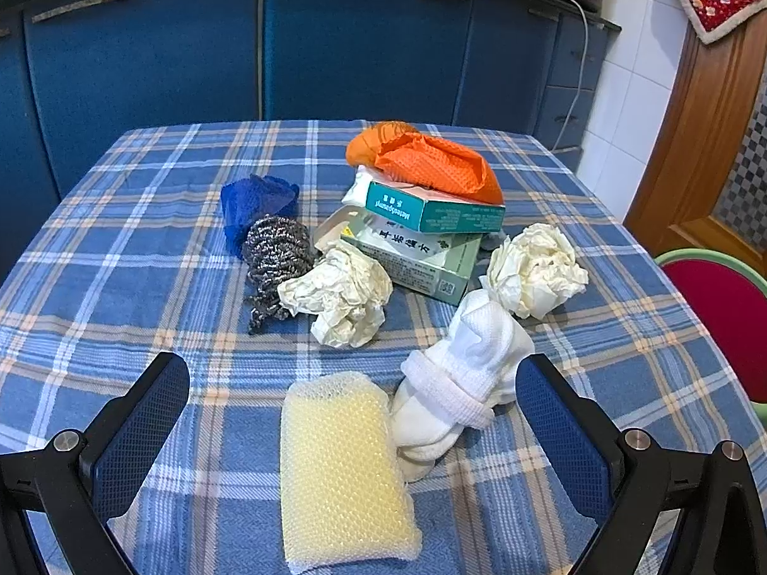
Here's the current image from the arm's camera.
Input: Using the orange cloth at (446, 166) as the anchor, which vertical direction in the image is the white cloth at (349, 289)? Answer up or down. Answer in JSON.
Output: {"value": "down"}
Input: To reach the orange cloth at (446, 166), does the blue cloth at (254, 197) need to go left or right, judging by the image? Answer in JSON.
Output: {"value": "right"}
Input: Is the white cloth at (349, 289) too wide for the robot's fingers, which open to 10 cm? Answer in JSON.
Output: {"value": false}
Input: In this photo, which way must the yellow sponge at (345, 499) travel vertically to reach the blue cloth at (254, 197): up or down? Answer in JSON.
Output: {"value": "up"}
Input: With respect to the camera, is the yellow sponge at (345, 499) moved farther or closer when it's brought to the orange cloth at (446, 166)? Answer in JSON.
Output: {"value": "farther"}
